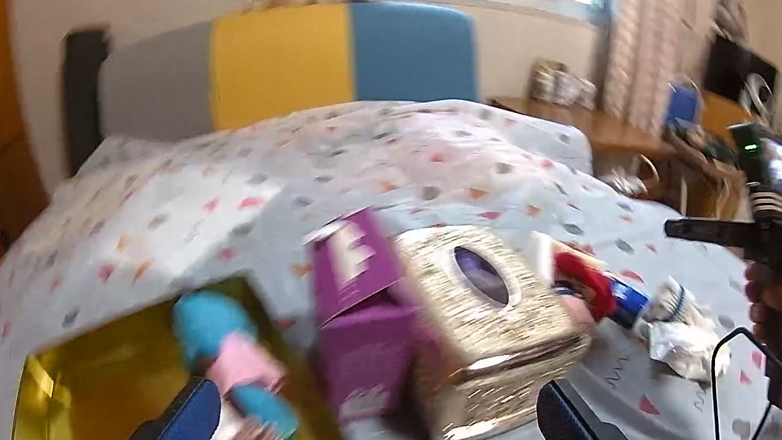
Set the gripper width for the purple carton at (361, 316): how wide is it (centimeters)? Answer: About 6.2 cm.
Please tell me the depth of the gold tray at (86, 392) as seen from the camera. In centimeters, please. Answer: Roughly 29.2 cm from the viewpoint.
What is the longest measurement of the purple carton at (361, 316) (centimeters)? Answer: 16.1 cm end to end.
